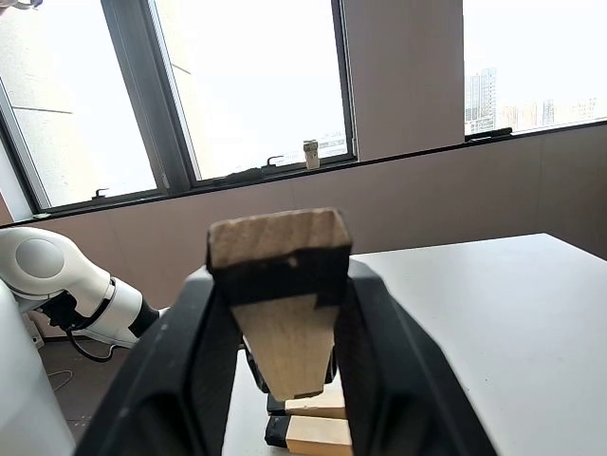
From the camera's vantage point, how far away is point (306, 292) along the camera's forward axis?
0.255 ft

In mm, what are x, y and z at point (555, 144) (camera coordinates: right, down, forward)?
(1085, -417, 1189)

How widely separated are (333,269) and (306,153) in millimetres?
1471

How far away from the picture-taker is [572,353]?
392 mm

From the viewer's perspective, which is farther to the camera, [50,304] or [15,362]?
[50,304]

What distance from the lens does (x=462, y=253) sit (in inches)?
29.46

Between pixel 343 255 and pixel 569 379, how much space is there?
47.3 centimetres

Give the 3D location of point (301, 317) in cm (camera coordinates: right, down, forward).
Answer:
(0.2, 2.2, 8.7)

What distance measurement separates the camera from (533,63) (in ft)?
4.151

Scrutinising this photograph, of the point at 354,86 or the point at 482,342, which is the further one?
the point at 354,86

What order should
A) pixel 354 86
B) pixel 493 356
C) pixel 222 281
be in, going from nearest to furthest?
pixel 222 281 → pixel 493 356 → pixel 354 86

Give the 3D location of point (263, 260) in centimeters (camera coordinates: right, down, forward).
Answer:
(-0.7, 0.4, 6.9)

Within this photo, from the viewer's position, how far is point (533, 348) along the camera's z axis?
0.417 meters

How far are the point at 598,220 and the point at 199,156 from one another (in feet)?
6.387

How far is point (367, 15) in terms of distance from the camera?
1.197 meters

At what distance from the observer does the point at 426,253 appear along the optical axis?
0.789m

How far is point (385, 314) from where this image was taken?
6.5 centimetres

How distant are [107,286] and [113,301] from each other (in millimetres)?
22

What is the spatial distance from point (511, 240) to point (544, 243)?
2.67 inches

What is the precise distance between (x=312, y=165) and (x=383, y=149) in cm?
35.3

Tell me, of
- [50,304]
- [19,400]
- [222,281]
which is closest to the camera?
[222,281]

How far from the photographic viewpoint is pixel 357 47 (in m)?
1.241
